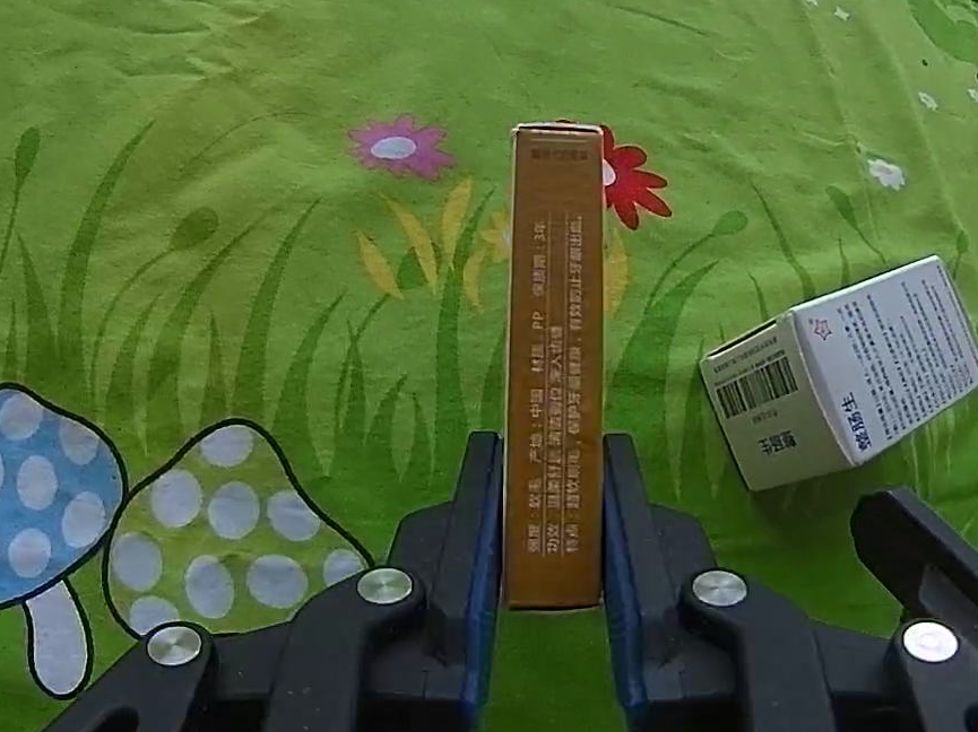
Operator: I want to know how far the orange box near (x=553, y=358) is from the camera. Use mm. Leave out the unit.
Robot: 107
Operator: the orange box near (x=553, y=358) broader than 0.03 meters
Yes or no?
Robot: no
